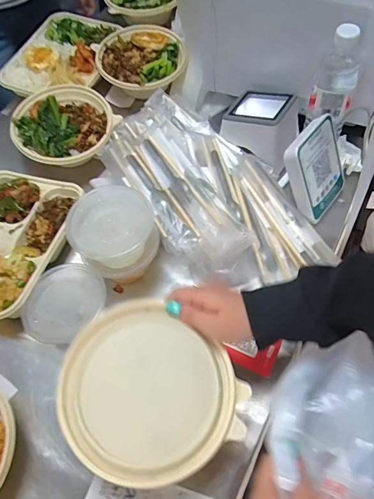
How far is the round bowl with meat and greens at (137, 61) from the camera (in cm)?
77.6
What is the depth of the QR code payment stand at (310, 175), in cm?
58.6
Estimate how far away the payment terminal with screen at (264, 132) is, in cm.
65.8
